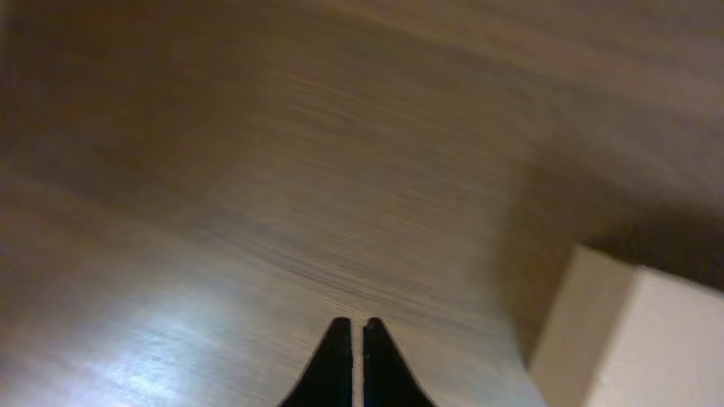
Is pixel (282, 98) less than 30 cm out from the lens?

No

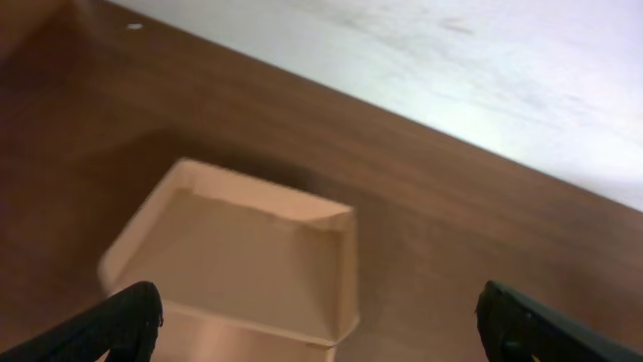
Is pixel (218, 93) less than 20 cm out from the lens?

No

